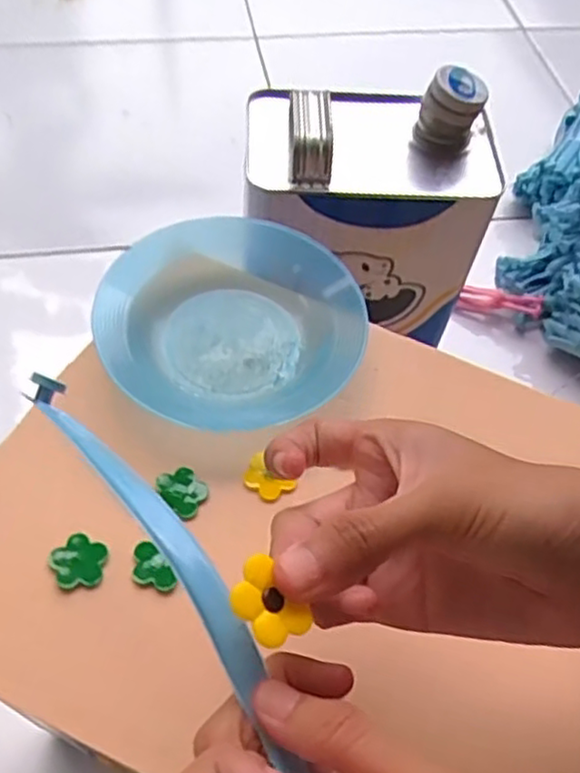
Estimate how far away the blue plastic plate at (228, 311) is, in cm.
33.9
